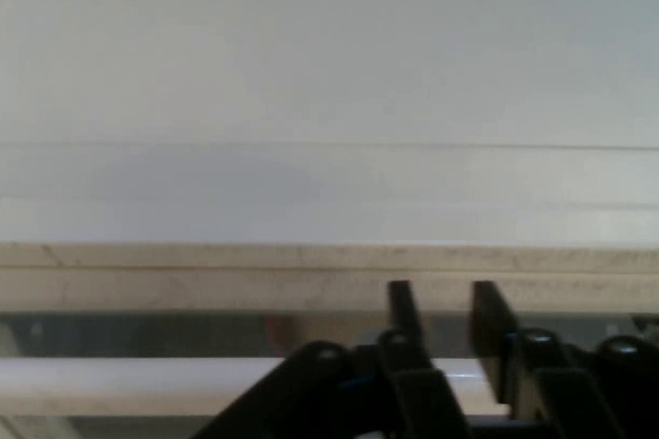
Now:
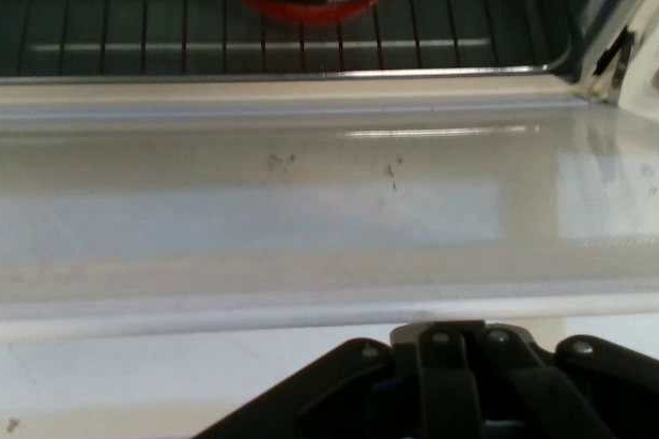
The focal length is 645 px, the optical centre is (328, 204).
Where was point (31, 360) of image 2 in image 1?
out of view
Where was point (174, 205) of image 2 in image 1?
out of view
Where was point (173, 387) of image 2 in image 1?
out of view
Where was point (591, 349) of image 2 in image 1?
on the gripper
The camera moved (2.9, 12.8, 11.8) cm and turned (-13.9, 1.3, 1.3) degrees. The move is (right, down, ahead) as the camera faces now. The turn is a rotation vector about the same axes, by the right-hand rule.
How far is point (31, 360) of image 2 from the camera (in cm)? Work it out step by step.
Match in image 1: out of view, so can't triangulate
Depth ~ 35.2 cm
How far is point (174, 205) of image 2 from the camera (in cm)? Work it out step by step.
Match in image 1: out of view, so can't triangulate
Depth ~ 39.4 cm
